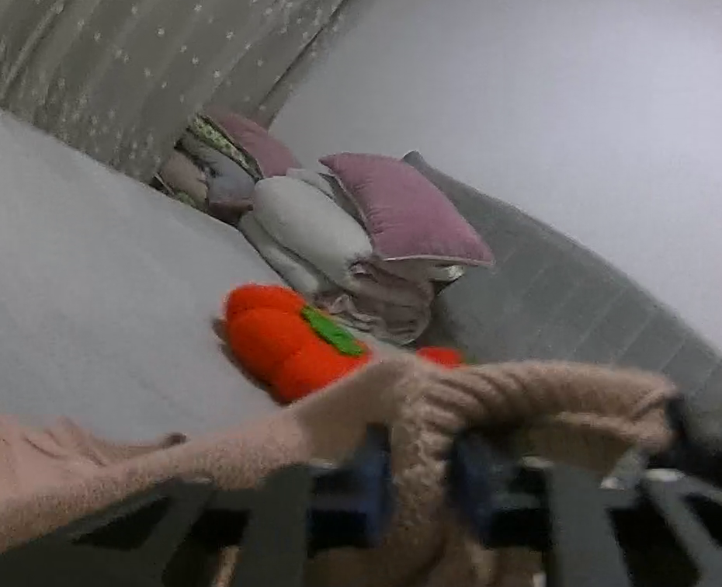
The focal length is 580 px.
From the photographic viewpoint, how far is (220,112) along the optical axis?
2671 millimetres

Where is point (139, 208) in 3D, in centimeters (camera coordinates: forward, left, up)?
(136.4, 55.9, 21.1)

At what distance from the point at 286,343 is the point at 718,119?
198.3 centimetres

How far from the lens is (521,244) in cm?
209.4

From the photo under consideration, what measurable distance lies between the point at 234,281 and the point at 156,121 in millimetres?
1536

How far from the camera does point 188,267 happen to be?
1.217m

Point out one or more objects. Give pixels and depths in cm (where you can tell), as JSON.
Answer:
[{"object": "bed", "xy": [29, 265], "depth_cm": 69.6}, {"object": "pink sweater", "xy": [541, 390]}]

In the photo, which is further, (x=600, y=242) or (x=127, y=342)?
(x=600, y=242)

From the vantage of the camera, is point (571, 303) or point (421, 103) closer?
point (571, 303)

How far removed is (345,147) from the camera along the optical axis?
2751 mm

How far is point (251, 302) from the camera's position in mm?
1010

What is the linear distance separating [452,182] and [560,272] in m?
0.617

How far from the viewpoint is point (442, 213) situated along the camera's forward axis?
1.850 metres

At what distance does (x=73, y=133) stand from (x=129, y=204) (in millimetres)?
1261

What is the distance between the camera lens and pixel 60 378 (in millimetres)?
537

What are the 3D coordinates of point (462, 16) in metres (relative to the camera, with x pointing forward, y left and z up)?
(2.615, -0.475, 1.384)

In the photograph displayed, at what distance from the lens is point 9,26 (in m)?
1.783

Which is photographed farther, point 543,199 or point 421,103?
point 421,103
